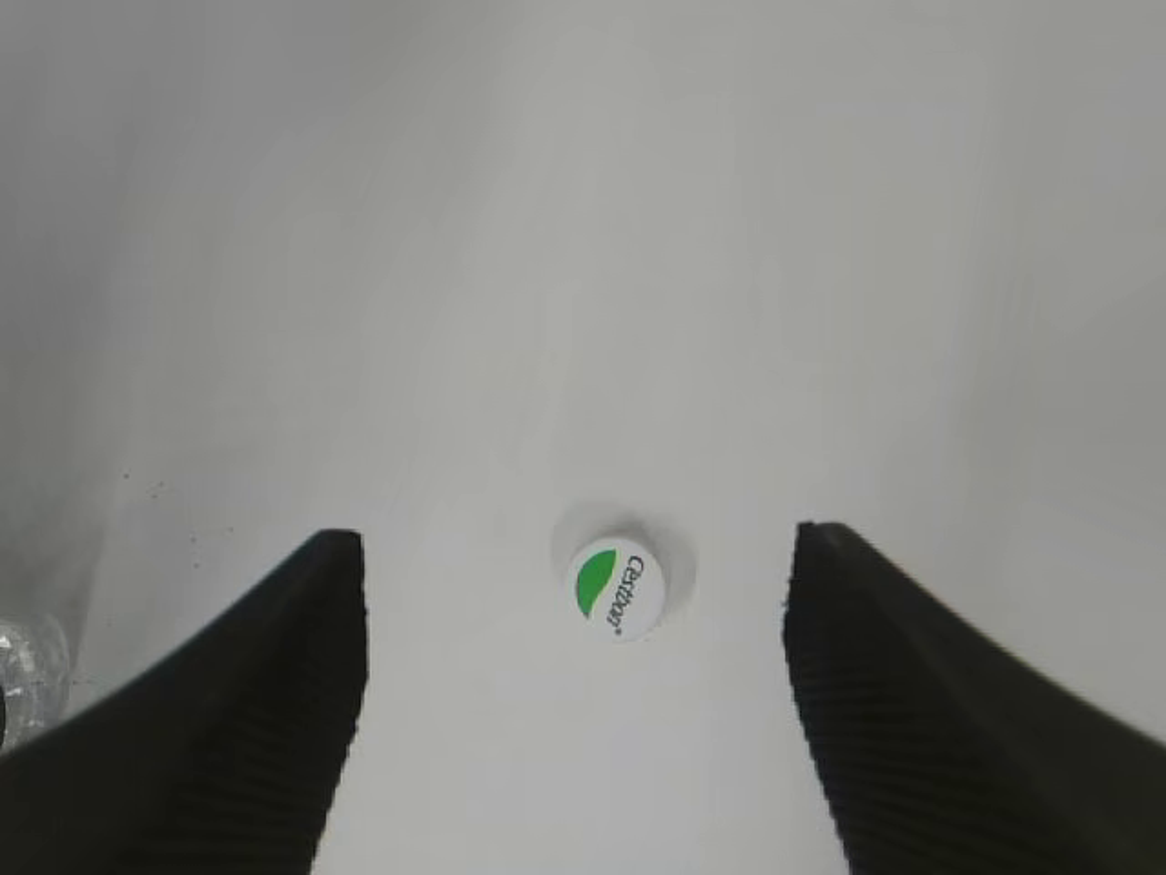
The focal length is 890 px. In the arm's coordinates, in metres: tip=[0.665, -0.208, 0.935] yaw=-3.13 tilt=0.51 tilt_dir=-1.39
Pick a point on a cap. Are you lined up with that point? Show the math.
Cap: at (614, 589)
Where the gripper would land: (616, 529)
Offset right in the image ≈ 0.000 m
Offset up in the image ≈ -0.017 m
Image right, in the arm's axes = (cos(yaw), sin(yaw)) = (cos(-3.13), sin(-3.13)) = (-1.000, -0.012)
Image up, in the arm's axes = (-sin(yaw), cos(yaw)) = (0.012, -1.000)
Move = offset right × image right + offset up × image up = 0.000 × (-1.000, -0.012) + (-0.017) × (0.012, -1.000) = (0.000, 0.017) m
Target = tip + move = (0.665, -0.208) + (0.000, 0.017) = (0.665, -0.191) m
Distance to move = √(0.000² + 0.017²) = 0.017 m
Lined up (within 0.02 m)? 0.017 < 0.02, so yes
